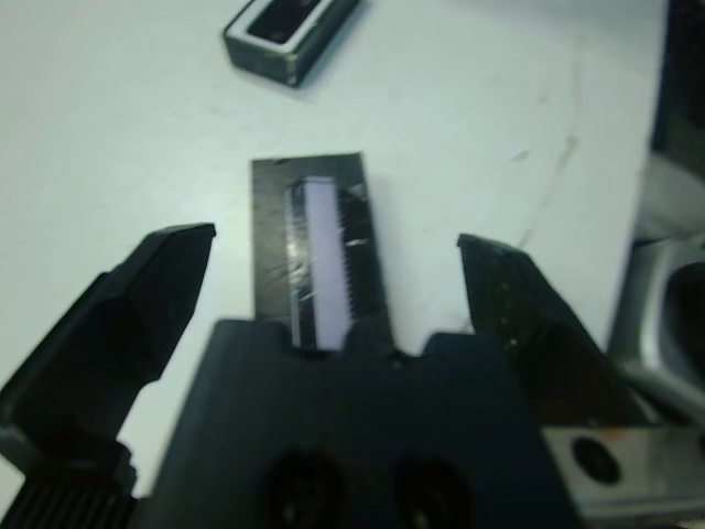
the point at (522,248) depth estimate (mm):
159
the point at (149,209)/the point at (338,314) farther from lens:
point at (149,209)
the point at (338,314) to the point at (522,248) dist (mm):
102
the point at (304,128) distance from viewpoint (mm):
188
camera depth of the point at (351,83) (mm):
200
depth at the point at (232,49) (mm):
193
